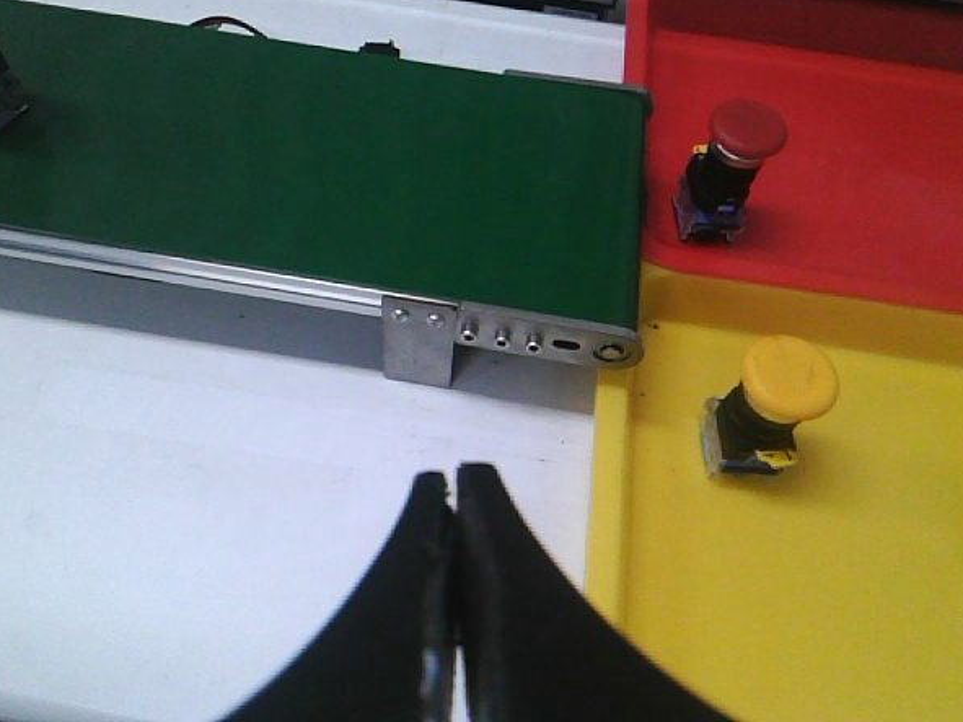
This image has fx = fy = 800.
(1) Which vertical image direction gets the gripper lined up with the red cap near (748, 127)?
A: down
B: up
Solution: B
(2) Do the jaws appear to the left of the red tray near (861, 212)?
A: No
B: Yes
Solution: B
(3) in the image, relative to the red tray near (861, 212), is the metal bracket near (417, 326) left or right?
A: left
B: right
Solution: A
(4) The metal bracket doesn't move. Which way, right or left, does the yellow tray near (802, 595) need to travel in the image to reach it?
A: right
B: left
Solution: B
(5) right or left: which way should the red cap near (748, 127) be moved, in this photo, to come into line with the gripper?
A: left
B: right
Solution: A
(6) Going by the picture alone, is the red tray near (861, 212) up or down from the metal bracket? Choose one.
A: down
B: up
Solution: B
